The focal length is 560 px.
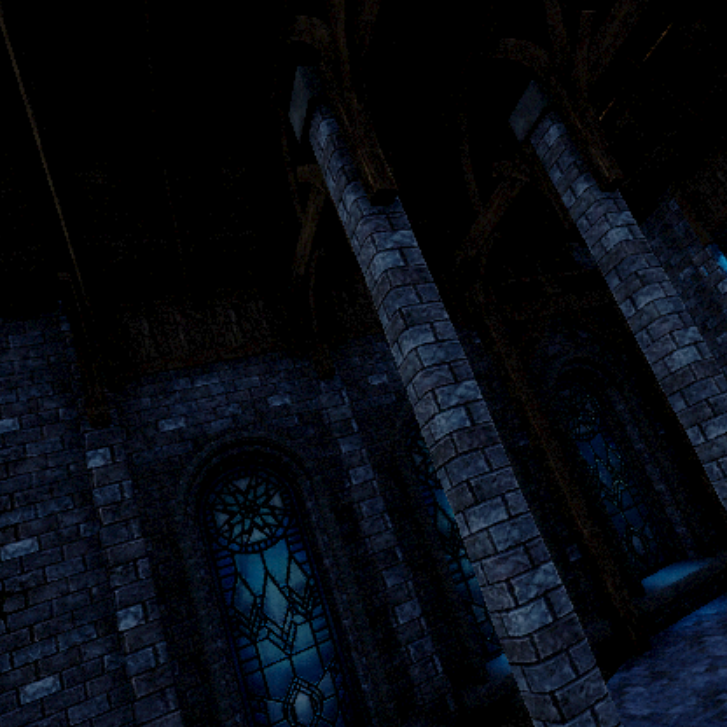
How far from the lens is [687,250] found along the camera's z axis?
10365 mm

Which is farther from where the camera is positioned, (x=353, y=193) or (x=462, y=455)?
(x=353, y=193)

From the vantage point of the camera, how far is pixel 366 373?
350 inches

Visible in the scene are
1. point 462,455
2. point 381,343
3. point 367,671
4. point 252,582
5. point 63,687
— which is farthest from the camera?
point 381,343

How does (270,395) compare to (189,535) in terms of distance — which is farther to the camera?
(270,395)

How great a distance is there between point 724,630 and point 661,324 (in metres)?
4.54

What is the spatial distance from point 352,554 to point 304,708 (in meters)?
1.89

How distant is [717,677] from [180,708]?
5948 millimetres

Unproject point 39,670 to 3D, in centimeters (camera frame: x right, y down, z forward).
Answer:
(-336, 325, 636)

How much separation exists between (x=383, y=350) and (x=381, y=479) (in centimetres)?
215

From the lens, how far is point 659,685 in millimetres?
6119

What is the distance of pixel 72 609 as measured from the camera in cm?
666

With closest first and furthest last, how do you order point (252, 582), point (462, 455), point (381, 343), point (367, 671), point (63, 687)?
point (462, 455)
point (63, 687)
point (367, 671)
point (252, 582)
point (381, 343)

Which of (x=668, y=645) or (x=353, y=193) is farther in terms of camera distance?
(x=668, y=645)

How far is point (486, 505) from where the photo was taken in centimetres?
436

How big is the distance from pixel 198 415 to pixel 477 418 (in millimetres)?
4583

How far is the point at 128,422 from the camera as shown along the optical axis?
25.3 feet

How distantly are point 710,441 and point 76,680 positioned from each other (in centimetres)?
725

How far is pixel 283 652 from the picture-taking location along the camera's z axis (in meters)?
7.26

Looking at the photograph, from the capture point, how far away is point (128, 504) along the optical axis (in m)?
7.21

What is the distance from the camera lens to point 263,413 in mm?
8194

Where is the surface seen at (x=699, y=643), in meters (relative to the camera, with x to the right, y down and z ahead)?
(4.52, 3.76, 6.87)

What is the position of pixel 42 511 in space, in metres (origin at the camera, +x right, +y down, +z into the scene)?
(-3.66, 1.73, 7.04)
